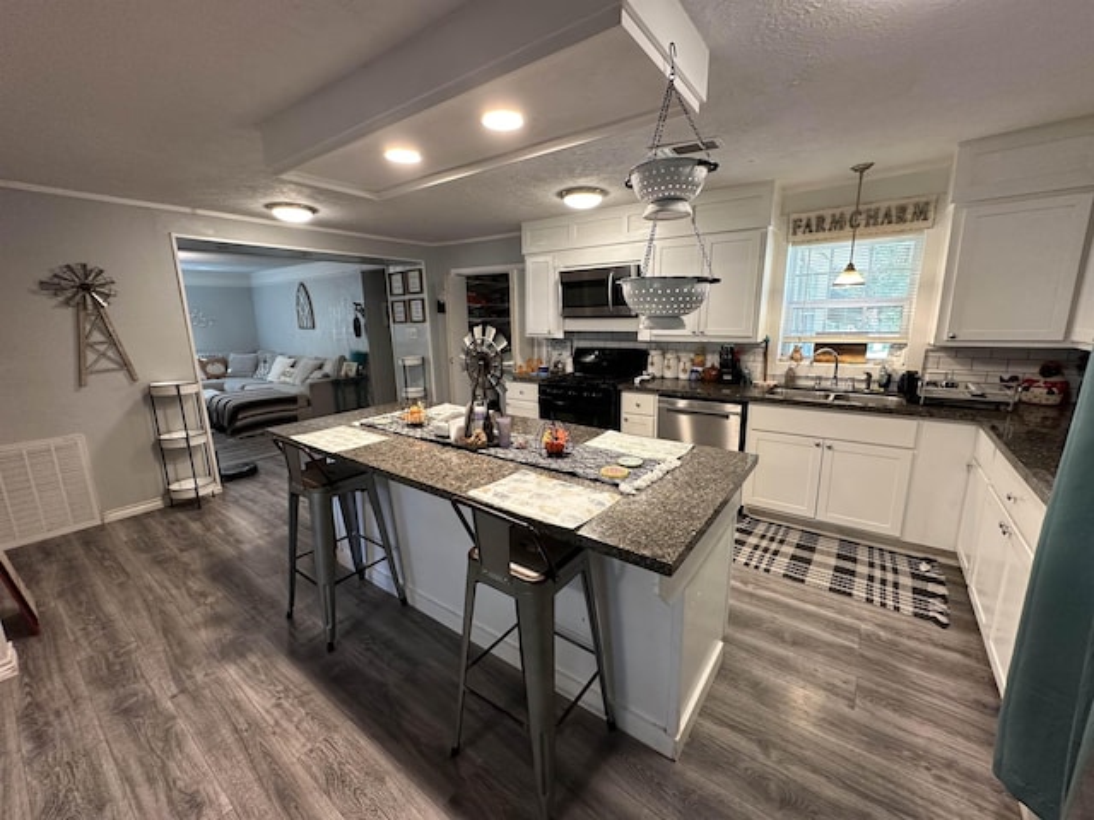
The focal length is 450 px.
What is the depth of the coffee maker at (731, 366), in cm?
362.3
